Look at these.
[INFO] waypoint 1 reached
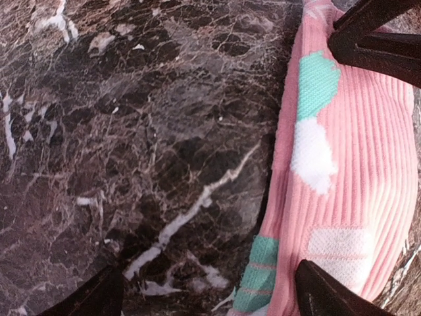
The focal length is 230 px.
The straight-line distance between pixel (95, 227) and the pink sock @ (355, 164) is 13 cm.
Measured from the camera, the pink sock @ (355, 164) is 9 cm away.
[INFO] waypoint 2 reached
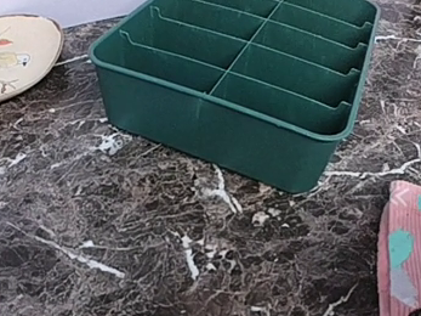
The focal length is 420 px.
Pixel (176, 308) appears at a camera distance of 29 cm.
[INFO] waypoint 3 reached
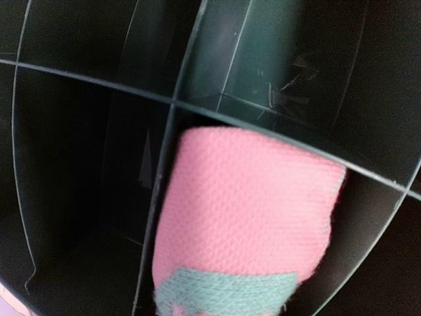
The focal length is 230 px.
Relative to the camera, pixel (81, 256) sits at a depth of 12 cm.
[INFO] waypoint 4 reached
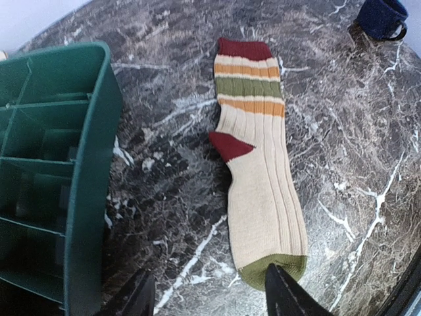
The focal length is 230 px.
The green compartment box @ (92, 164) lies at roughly 18 cm from the camera.
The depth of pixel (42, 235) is 21 cm.
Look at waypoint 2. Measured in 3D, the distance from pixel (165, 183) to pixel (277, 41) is 21 cm.
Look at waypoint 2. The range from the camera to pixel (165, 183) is 37 cm.
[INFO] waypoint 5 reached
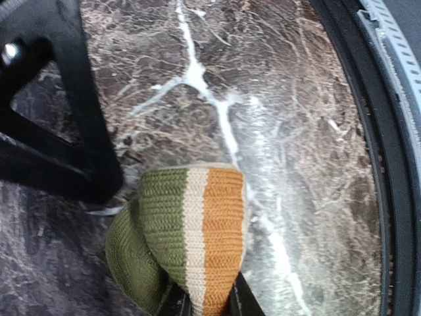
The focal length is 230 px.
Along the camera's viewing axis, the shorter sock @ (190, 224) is 7 cm out.
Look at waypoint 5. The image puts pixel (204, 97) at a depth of 13 cm.
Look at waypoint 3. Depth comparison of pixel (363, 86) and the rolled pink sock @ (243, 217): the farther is pixel (363, 86).
